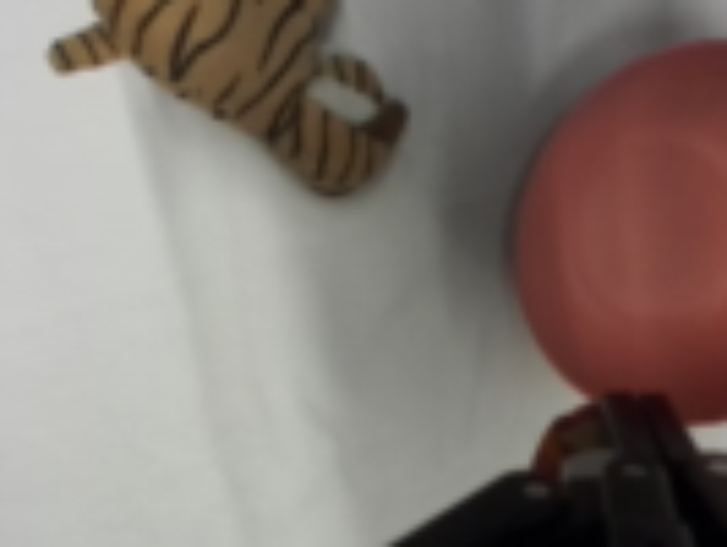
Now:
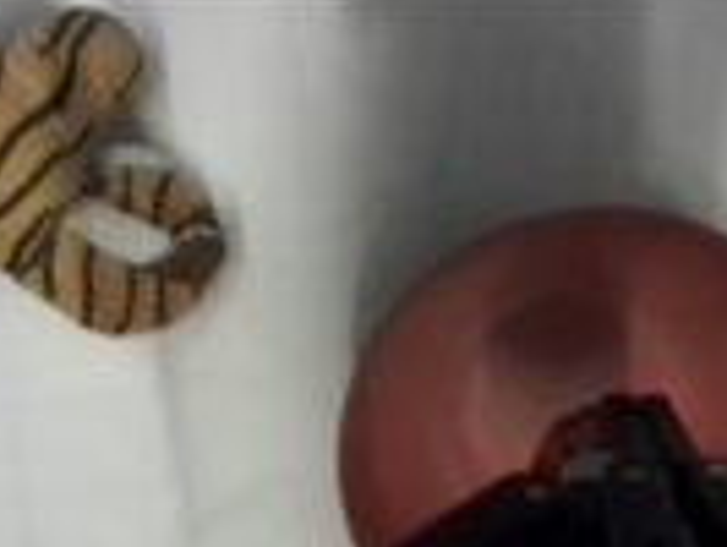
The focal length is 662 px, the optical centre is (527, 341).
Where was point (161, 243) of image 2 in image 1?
[370, 108]
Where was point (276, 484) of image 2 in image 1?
[437, 318]
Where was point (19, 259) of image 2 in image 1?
[277, 125]
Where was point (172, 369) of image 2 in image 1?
[355, 228]
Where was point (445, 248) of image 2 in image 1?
[560, 116]
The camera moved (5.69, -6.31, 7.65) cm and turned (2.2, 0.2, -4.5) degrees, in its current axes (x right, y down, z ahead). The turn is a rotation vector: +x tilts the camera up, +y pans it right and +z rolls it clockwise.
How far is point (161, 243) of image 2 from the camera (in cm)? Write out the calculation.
In image 1: (370, 108)
Lens distortion: small
Without the rotation = (370, 108) rotated by (-2.2, -0.2, 4.5) degrees = (387, 125)
Parallax in x = 387 - 161 = 226 px
Pixels from centre = 387 - 527 = -140 px
Depth = (focal length · move right - pixels from centre · move ahead) / parallax = (662 · 5.69 - (-140) · 7.65) / 226 = (3766.78 - (-1071)) / 226 = 4837.78 / 226 = 21.4 cm
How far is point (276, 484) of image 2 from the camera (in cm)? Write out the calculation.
In image 1: (437, 318)
Lens distortion: small
Without the rotation = (437, 318) rotated by (-2.2, -0.2, 4.5) degrees = (436, 336)
Parallax in x = 436 - 276 = 160 px
Pixels from centre = 436 - 527 = -91 px
Depth = (focal length · move right - pixels from centre · move ahead) / parallax = (662 · 5.69 - (-91) · 7.65) / 160 = (3766.78 - (-696.15)) / 160 = 4462.93 / 160 = 27.9 cm
